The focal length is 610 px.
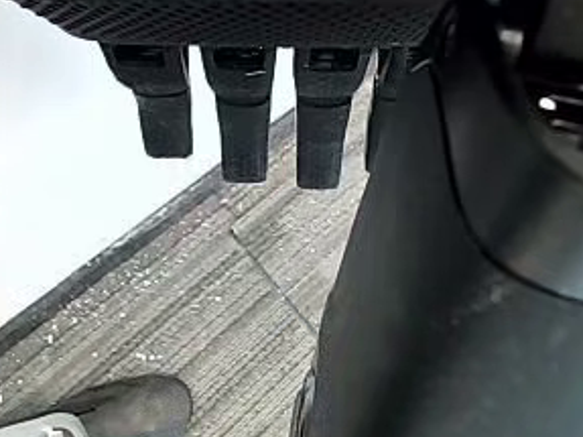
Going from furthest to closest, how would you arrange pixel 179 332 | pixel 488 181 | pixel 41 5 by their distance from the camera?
pixel 179 332 → pixel 41 5 → pixel 488 181

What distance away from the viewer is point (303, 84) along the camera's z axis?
0.132 metres

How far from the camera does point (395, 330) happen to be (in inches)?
2.76

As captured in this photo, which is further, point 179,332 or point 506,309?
point 179,332

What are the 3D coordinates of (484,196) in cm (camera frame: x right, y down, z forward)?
(1.7, -0.2, 5.6)

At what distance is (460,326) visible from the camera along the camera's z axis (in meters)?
0.063

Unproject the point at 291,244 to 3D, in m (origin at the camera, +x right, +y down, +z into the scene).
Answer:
(-0.001, 0.025, 0.626)

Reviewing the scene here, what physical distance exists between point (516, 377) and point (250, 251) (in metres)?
0.558

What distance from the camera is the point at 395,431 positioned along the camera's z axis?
77mm

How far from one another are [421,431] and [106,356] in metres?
0.544

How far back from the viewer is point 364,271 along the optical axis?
0.244 feet

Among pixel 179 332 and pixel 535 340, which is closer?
pixel 535 340

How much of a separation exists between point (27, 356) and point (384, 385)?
55.7cm

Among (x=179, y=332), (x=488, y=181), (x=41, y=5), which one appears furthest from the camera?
(x=179, y=332)

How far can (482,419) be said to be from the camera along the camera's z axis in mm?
69

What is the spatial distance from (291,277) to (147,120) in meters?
0.486

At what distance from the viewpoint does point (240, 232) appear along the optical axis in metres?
0.616

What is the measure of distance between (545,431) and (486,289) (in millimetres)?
18

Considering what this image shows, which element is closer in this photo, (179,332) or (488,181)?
(488,181)

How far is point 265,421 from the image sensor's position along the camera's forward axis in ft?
1.971

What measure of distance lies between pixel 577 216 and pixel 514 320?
0.013 meters

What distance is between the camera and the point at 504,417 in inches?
2.64

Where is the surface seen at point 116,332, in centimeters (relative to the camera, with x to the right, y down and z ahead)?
(-16.1, 10.2, 58.0)
